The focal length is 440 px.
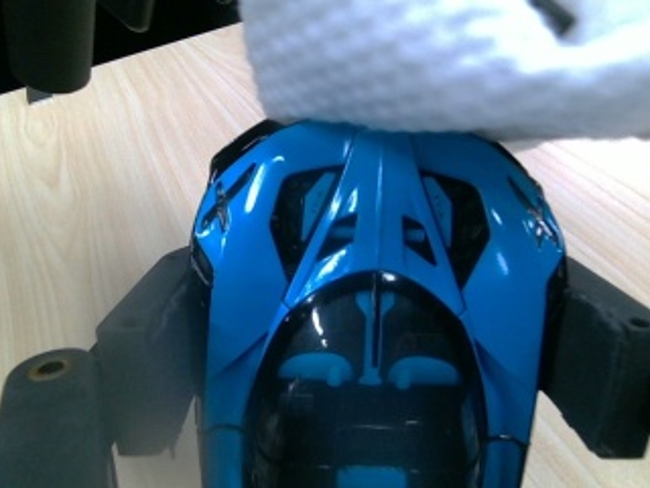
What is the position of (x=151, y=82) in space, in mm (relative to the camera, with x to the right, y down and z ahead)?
(-153, -142, 386)

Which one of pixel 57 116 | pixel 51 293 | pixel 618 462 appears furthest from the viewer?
pixel 57 116

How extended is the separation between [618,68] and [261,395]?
0.241ft

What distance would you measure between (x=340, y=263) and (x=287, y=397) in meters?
0.023

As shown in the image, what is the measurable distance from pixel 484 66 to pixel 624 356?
4.8 centimetres

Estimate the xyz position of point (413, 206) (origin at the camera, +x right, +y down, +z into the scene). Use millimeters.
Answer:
(14, -6, 69)

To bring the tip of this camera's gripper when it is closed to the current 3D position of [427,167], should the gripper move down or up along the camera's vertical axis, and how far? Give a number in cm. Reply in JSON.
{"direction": "up", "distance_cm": 1.8}

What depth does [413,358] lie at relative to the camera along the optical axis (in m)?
0.069

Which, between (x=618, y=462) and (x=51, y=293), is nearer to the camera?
(x=618, y=462)

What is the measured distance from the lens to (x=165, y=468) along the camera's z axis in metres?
0.174

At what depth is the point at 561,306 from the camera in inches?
3.00

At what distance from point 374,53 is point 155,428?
6.8 centimetres

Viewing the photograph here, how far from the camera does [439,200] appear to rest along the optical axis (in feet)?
0.232

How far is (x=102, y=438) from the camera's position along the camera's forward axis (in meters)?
0.051

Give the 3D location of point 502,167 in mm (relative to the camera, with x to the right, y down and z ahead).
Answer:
(29, -12, 72)

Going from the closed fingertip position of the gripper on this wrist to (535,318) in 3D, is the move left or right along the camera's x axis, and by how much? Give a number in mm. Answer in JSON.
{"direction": "right", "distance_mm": 26}

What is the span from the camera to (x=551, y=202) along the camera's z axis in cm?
25.2

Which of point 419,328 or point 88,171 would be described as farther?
point 88,171

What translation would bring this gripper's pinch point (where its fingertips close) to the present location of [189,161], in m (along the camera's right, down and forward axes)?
(-0.101, -0.063, 0.192)

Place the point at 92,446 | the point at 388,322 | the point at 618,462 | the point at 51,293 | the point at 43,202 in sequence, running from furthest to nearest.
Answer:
the point at 43,202 > the point at 51,293 > the point at 618,462 > the point at 388,322 > the point at 92,446

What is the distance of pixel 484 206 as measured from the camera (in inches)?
2.77

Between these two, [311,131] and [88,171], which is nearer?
[311,131]

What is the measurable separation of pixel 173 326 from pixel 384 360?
3.4cm

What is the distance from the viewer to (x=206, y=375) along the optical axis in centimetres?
7.3

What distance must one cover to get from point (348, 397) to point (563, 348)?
0.127 ft

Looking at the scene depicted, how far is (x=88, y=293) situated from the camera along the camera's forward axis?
0.773 feet

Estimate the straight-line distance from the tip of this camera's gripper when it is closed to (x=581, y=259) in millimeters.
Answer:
166
